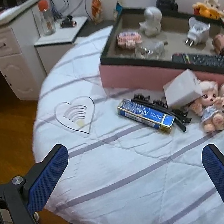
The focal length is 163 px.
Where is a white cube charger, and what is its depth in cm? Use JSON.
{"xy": [180, 90], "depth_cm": 22.1}
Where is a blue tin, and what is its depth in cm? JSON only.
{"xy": [146, 115], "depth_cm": 22.1}
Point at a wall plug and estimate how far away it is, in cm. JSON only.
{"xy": [198, 30], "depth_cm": 34.5}
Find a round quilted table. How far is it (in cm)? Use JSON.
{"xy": [137, 175], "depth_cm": 17.6}
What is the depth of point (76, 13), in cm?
113.0
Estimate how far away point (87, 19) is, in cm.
116.4
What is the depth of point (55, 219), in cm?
65.3
